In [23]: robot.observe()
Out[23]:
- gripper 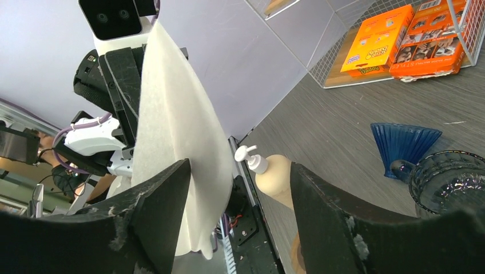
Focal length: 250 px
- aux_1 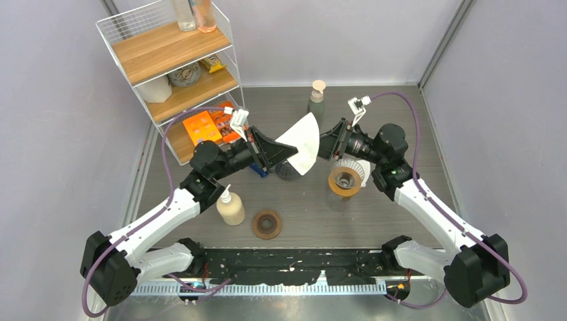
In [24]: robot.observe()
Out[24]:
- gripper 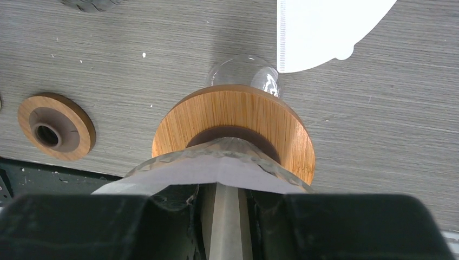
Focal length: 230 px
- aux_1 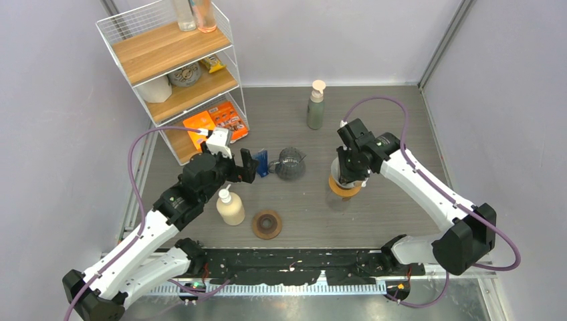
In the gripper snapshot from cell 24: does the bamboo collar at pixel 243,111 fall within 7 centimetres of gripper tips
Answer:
Yes
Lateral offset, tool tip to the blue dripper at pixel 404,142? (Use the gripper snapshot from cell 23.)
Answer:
It's 23.5 centimetres right.
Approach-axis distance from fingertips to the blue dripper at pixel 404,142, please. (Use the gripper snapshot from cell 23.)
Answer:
13.9 centimetres along the approach axis.
